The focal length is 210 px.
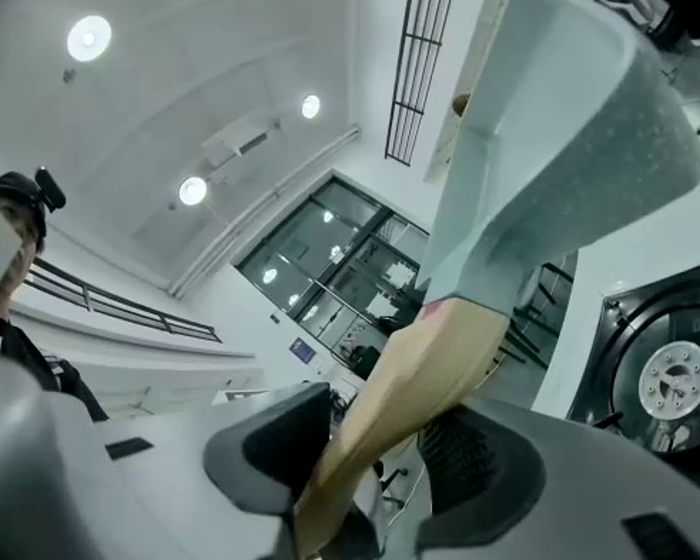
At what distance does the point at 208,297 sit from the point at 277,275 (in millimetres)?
1621

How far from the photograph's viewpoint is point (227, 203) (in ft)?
14.810

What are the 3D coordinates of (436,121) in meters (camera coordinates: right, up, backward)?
(1.701, 3.285, -3.633)

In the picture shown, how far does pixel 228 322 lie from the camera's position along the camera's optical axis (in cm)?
425.4

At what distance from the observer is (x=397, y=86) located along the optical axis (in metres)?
3.630

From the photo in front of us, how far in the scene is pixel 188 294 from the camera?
176.34 inches

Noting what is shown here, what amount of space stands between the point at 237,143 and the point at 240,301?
3.110 metres

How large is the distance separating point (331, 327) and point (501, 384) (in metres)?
3.313

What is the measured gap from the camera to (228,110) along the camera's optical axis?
347.6 centimetres

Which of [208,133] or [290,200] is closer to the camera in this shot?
[208,133]

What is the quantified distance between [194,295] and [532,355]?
19.102 ft

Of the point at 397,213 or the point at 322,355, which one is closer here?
the point at 322,355

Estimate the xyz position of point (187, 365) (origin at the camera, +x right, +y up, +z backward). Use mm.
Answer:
(-1984, -1010, -2230)

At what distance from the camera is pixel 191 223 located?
4233 mm

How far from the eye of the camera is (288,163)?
5.233 m

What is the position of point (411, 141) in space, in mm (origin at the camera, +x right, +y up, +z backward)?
(1417, 3390, -4597)

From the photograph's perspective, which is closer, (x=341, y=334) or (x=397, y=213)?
(x=341, y=334)

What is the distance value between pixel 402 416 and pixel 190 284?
548.8cm

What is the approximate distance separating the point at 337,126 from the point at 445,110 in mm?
3261

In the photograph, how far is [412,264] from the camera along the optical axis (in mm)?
4723

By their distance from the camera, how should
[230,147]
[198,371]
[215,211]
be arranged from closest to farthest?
[198,371] → [230,147] → [215,211]

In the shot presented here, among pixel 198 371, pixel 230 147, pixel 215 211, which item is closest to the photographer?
pixel 198 371

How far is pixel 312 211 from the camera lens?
5465 mm
